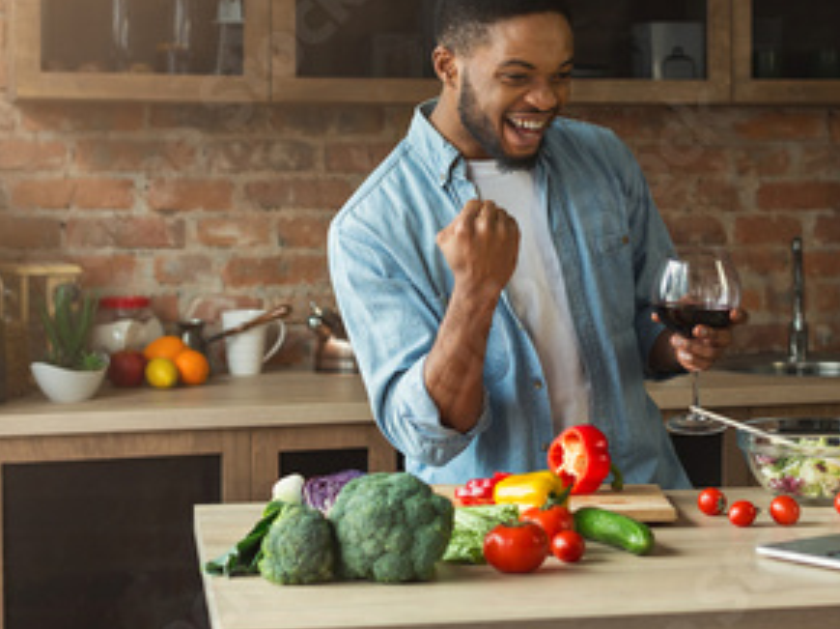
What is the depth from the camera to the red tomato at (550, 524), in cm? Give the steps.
Edge pixels: (520, 520), (572, 515)
Real span across the view ≈ 6.5 cm
Span in the image = √((572 - 520)² + (520 - 515)²) = 52 px
Focal length ≈ 1750 px
Depth = focal length · real span / span in the image = 1750 · 6.5 / 52 = 218.8 cm
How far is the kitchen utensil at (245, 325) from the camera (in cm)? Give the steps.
Edge pixels: (206, 337), (291, 311)
Real span across the view ≈ 21.6 cm
Span in the image = √((291 - 206)² + (337 - 311)²) = 89 px
Depth = focal length · real span / span in the image = 1750 · 21.6 / 89 = 424.7 cm
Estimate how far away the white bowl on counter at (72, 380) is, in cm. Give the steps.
Edge pixels: (29, 370), (105, 375)
Real span across the view ≈ 16.4 cm
Span in the image = √((105 - 29)² + (375 - 370)²) = 76 px
Depth = focal length · real span / span in the image = 1750 · 16.4 / 76 = 377.6 cm
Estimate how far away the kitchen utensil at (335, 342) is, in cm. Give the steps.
Edge pixels: (326, 307), (337, 373)
Real span across the view ≈ 16.2 cm
Span in the image = √((337 - 326)² + (373 - 307)²) = 67 px
Depth = focal length · real span / span in the image = 1750 · 16.2 / 67 = 423.1 cm
